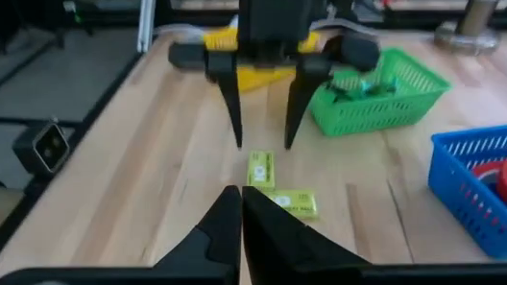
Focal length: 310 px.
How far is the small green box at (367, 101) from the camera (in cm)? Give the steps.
Real span ~ 15.2 cm
Opposite edges: (318, 125), (431, 71)
Span in pixels = sqrt((431 - 318)**2 + (125 - 71)**2) = 125 px
Distance = focal length * real span / span in pixels = 310 * 15.2 / 125 = 37.7 cm
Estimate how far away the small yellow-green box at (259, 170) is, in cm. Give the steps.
Real span ~ 2.8 cm
Opposite edges: (248, 170), (274, 170)
Span in pixels = 274 - 248 = 26 px
Distance = focal length * real span / span in pixels = 310 * 2.8 / 26 = 33.4 cm
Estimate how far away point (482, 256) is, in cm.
26.2
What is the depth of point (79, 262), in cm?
27.9
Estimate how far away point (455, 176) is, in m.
0.271
